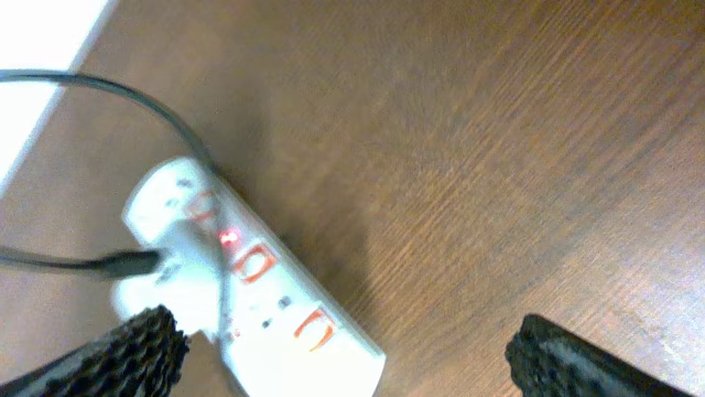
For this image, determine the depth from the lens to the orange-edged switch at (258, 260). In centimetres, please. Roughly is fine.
That's 21 cm.
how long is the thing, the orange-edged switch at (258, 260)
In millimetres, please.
Looks like 25 mm.
